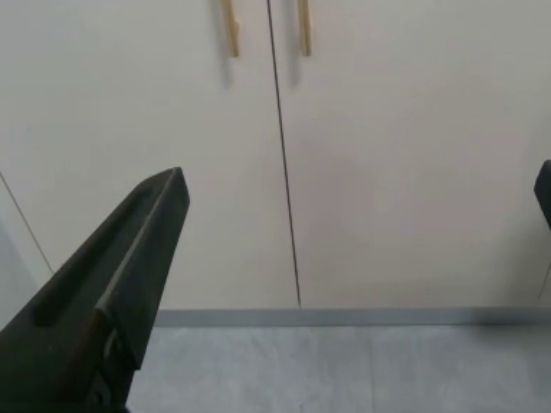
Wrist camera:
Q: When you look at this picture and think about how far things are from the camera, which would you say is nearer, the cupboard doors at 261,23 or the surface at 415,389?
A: Pretty sure it's the cupboard doors at 261,23.
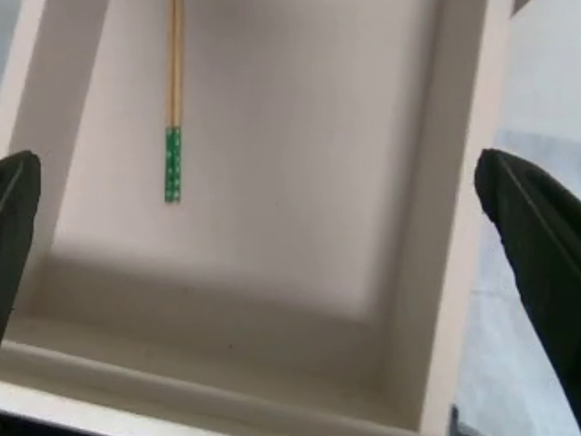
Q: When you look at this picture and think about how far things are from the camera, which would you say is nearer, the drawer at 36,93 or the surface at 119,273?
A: Pretty sure it's the drawer at 36,93.
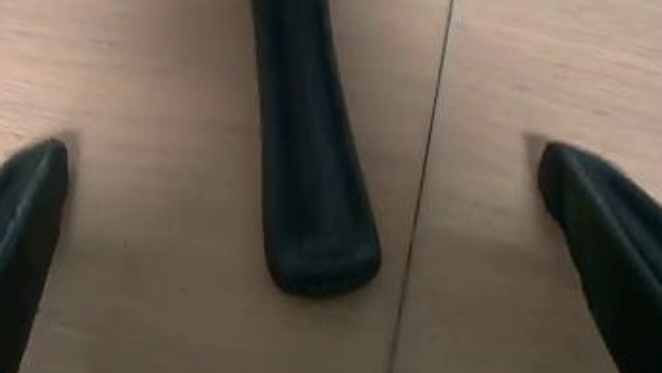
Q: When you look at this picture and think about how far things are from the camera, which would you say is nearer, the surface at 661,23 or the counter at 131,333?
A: Pretty sure it's the counter at 131,333.
